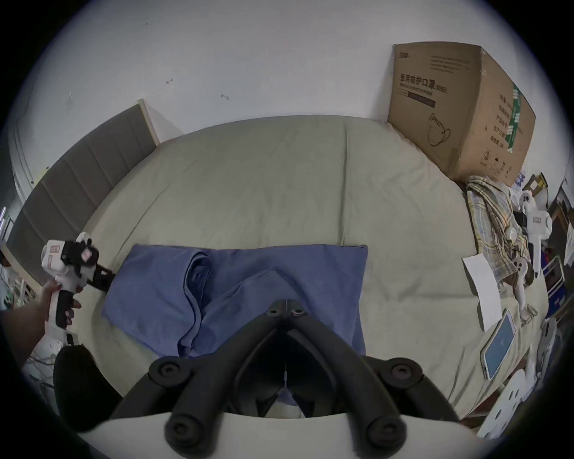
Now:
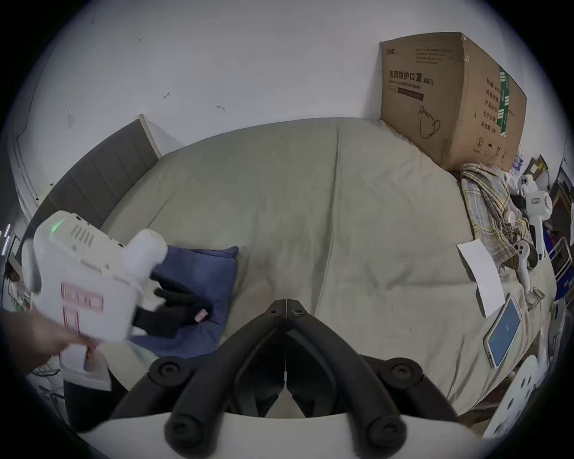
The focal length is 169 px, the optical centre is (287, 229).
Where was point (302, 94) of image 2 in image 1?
[310, 89]
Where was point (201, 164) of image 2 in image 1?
[201, 153]
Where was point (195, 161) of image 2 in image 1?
[194, 150]
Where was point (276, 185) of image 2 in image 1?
[282, 181]
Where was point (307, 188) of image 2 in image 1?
[315, 187]
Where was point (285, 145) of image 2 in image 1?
[291, 139]
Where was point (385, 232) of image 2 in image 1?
[395, 240]
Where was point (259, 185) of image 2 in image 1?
[264, 180]
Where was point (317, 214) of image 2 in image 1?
[326, 216]
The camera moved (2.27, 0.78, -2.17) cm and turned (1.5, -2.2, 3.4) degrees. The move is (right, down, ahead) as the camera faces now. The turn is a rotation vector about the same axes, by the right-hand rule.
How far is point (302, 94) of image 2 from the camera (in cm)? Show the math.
Match in image 1: (310, 89)
Lens distortion: too large to triangulate
Estimated depth: about 71.8 cm
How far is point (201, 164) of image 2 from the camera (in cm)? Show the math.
Match in image 1: (201, 153)
Lens distortion: too large to triangulate
Estimated depth: about 58.9 cm
